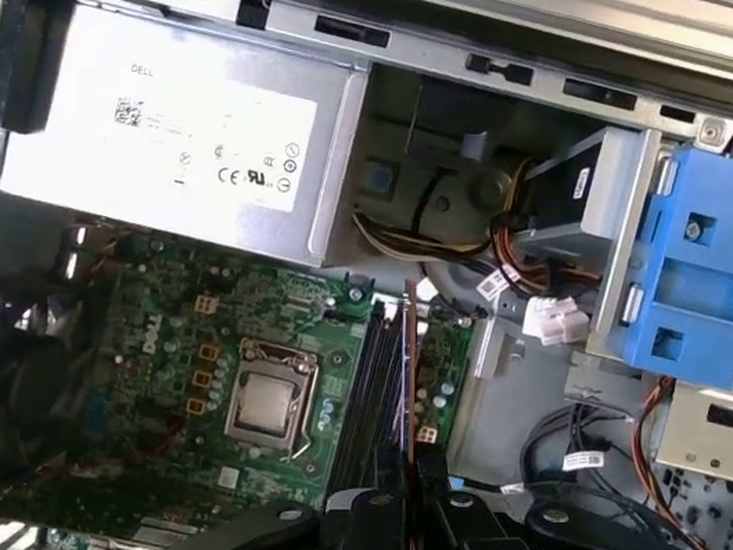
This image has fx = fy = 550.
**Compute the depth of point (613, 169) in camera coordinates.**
Approx. 20.8cm.

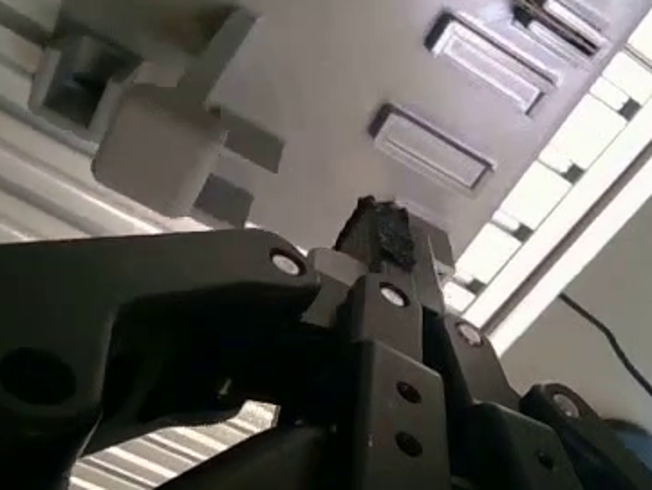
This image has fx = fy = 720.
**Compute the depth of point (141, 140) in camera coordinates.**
Approx. 19.3cm.

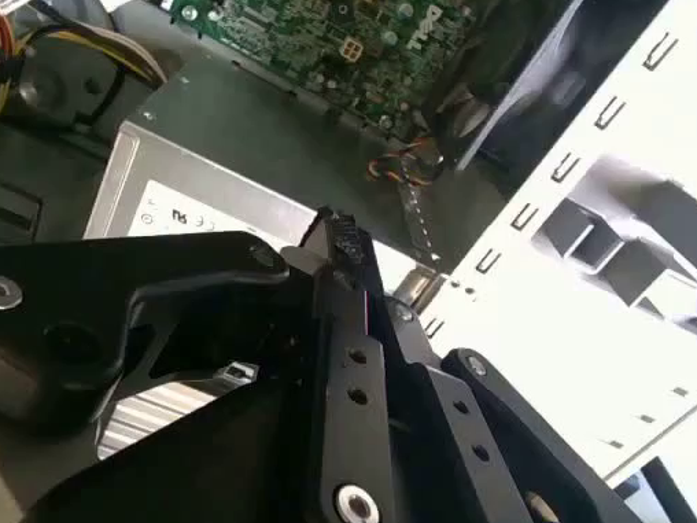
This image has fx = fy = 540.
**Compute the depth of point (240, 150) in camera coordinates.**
Approx. 22.8cm.

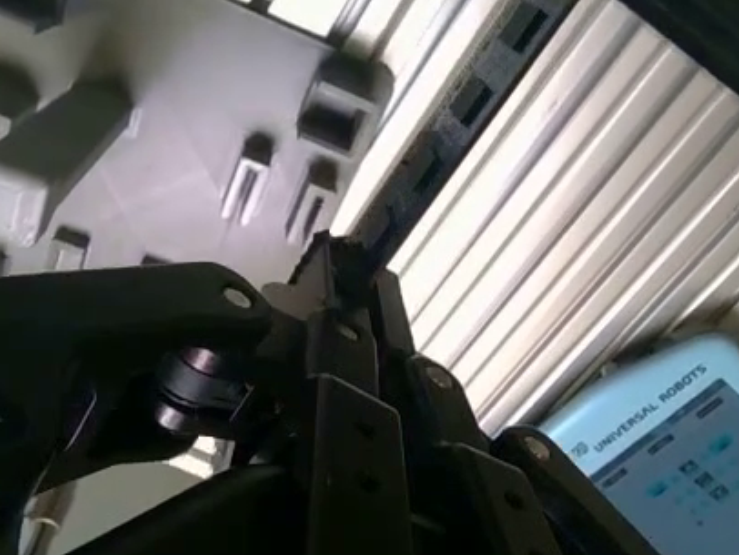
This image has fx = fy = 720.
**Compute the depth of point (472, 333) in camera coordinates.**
Approx. 43.4cm.

